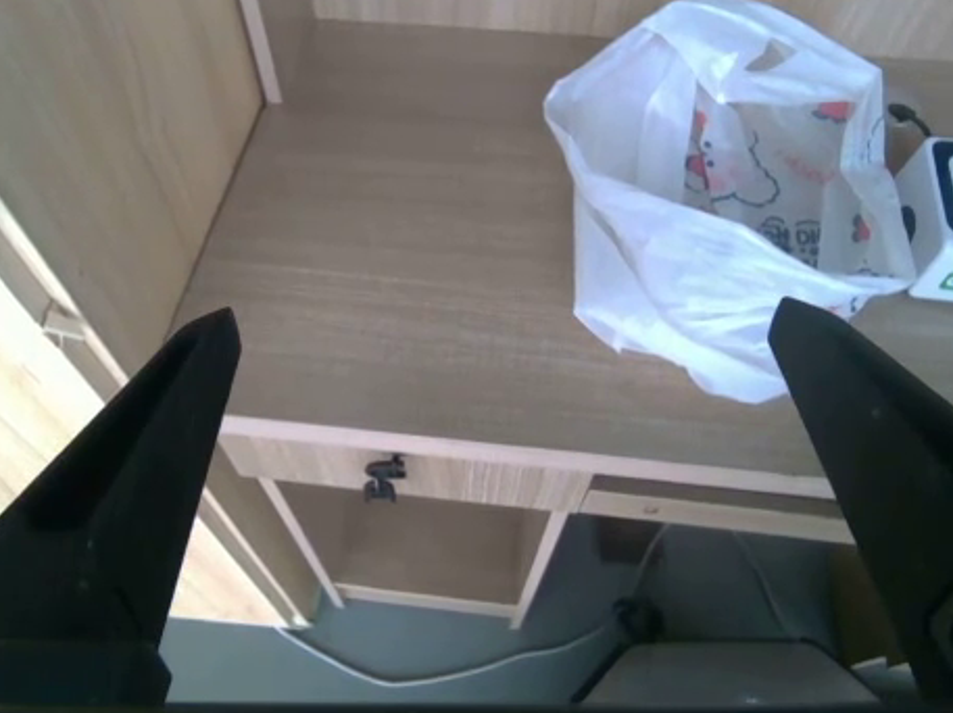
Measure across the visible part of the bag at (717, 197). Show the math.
True span ≈ 23.4 cm
Endpoints: (574, 222), (884, 170)
Span in pixels = √((884 − 574)² + (222 − 170)²) = 314 px
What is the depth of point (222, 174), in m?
0.562
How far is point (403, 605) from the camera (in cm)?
105.2
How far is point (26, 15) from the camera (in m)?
0.316
